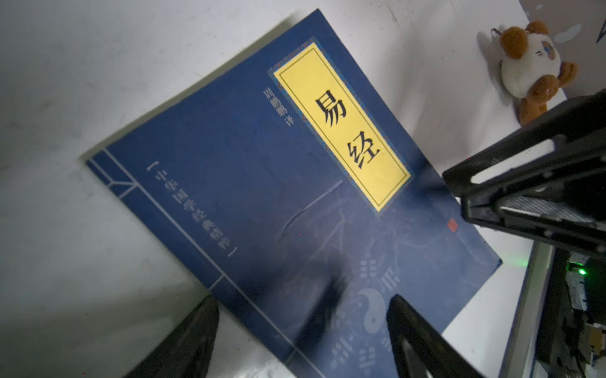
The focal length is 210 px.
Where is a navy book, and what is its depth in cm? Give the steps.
Pixel: (276, 177)
Opposite edges: (210, 289), (413, 142)
Size in the image = √((413 − 210)² + (289 − 142)²) = 251 px
Physical size ≈ 13.2 cm
Distance from the camera = focal length × physical size ÷ size in the image = 210 × 13.2 ÷ 251 = 11.0 cm
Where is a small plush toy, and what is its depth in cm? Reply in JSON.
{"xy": [535, 72], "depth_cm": 21.2}
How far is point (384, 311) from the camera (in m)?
0.118
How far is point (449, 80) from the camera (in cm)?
19.6
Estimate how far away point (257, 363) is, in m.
0.100
